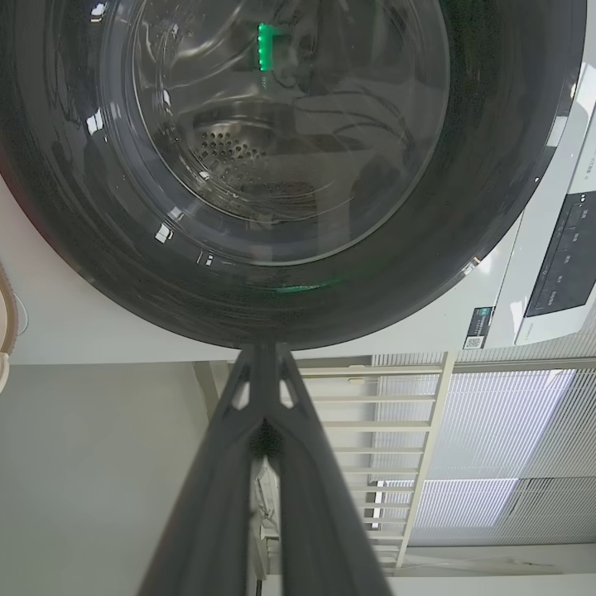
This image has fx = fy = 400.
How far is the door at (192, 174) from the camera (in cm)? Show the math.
Physical size ≈ 49.3 cm
Endpoints: (3, 174), (535, 174)
Apparent size = 535 − 3 = 532 px
Depth = focal length × physical size ÷ apparent size = 400 × 49.3 ÷ 532 = 37.1 cm
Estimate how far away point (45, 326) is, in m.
0.539
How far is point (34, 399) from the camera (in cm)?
75.0
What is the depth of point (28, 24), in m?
0.308
